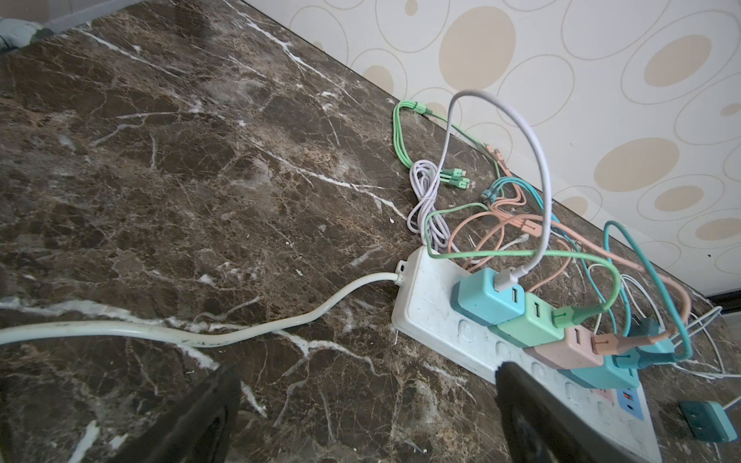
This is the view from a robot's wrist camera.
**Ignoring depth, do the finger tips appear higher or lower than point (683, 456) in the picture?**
In the picture, the finger tips appear higher than point (683, 456).

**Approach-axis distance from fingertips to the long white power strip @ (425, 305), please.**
Around 4.5in to go.

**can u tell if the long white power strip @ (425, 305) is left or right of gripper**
My answer: right.

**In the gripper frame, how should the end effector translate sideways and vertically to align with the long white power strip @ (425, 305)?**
Go 2.1in right and 2.6in down.

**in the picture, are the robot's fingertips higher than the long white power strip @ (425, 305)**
No.

